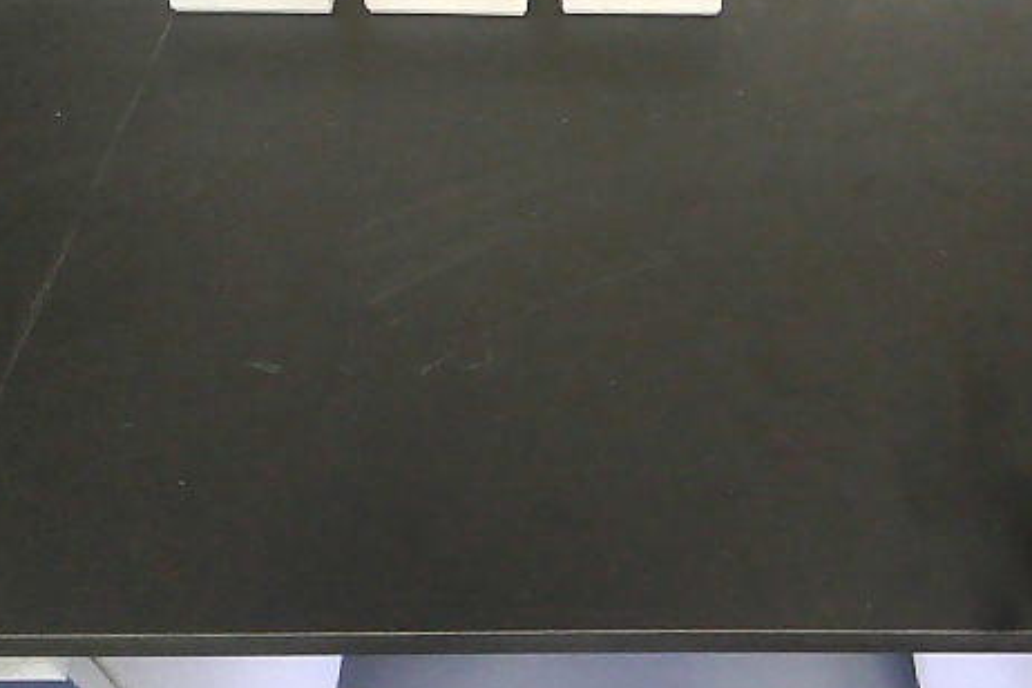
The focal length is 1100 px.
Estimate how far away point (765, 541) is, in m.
0.588
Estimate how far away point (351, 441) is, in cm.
62.3
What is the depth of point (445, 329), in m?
0.687
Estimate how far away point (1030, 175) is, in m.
0.789
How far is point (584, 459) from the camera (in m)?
0.624
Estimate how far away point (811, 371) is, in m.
0.664
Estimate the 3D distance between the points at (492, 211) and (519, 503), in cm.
23.7
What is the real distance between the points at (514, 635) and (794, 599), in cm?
14.4
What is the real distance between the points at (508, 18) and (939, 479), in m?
0.522
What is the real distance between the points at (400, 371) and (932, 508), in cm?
31.9
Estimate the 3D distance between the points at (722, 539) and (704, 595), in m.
0.034
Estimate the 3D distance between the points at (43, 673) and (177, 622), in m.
0.154
